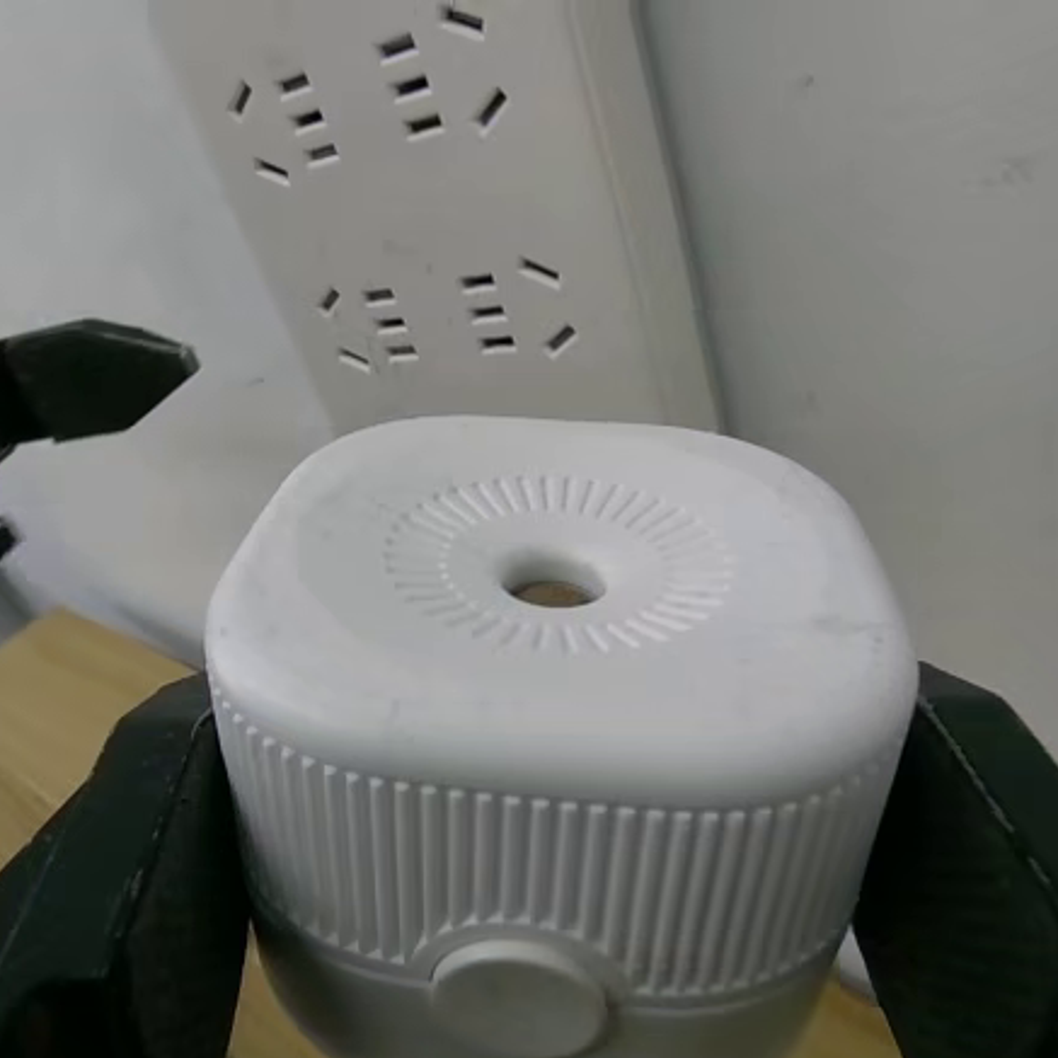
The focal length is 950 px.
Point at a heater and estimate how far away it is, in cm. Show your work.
Location: (550, 657)
Endpoints: (231, 789), (889, 789)
Span in the image = 889 - 231 = 658 px
Physical span ~ 4.9 cm
Depth = focal length * physical span / span in the image = 950 * 4.9 / 658 = 7.1 cm
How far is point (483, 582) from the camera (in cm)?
7.9
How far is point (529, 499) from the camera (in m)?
0.094
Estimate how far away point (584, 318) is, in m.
0.172
